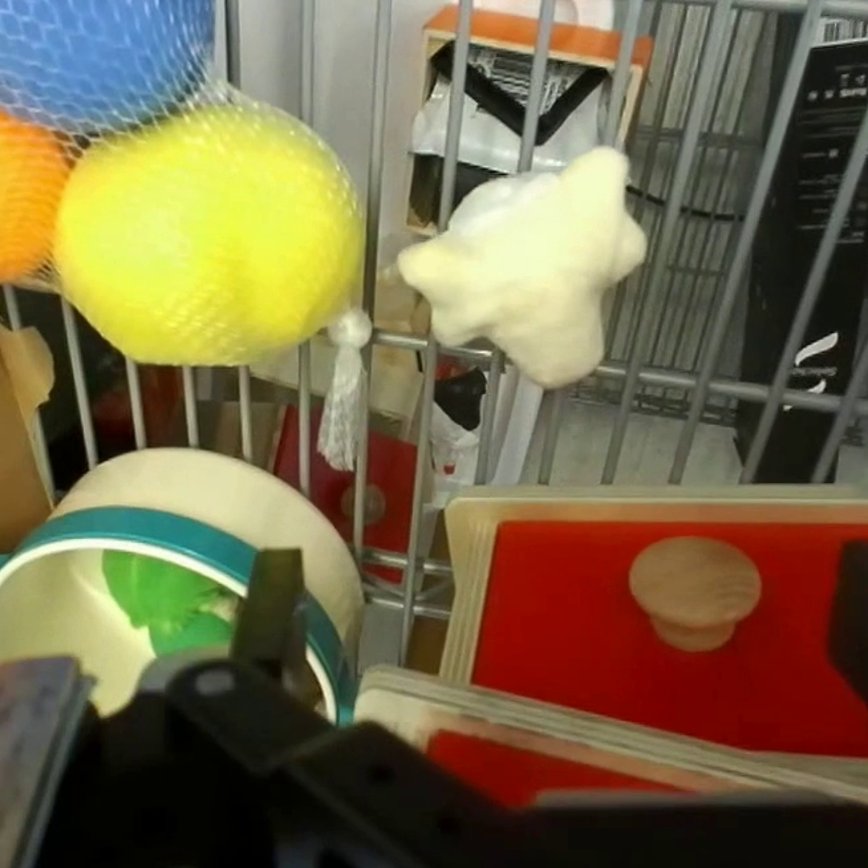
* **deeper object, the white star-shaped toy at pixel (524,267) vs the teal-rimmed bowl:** teal-rimmed bowl
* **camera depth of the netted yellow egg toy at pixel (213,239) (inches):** 9.2
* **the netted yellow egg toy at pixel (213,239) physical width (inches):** 3.1
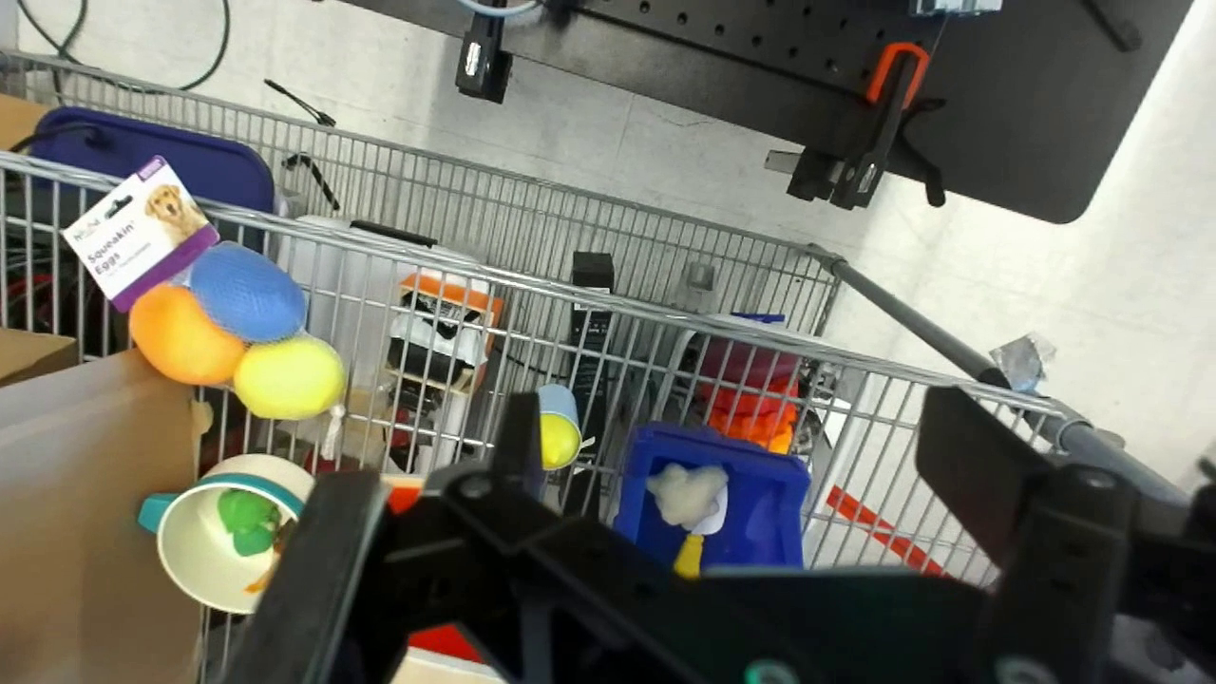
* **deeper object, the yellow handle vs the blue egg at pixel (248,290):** yellow handle
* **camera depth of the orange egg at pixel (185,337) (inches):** 20.0
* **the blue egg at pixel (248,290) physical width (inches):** 2.3
